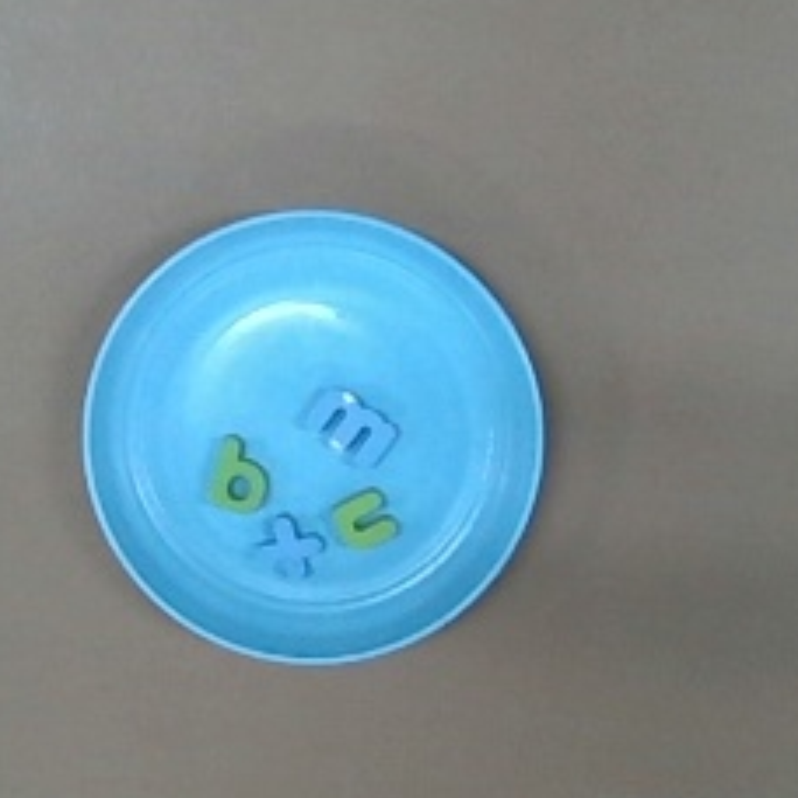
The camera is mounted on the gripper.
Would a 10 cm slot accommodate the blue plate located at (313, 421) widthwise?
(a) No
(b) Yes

a

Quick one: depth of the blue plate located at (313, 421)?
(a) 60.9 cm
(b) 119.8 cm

a

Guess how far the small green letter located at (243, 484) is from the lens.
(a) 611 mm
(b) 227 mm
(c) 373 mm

a

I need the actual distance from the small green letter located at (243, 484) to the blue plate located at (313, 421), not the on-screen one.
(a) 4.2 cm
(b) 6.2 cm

a

